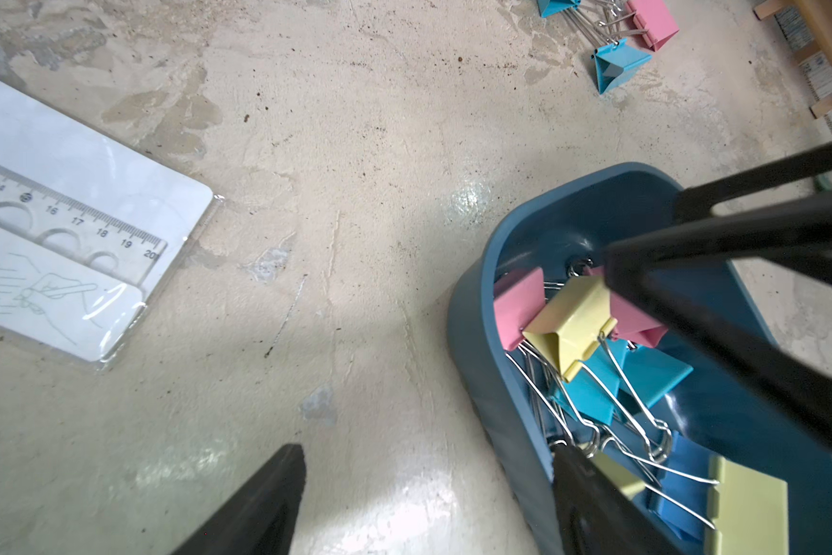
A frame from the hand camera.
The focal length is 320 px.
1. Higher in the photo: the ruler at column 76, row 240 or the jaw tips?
the ruler at column 76, row 240
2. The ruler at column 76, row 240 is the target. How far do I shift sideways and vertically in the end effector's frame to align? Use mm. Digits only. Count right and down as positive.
(-144, -44)
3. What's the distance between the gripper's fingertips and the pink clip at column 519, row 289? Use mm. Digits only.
103
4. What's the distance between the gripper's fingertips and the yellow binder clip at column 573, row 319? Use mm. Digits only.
102
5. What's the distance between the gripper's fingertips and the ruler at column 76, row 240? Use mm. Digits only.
162
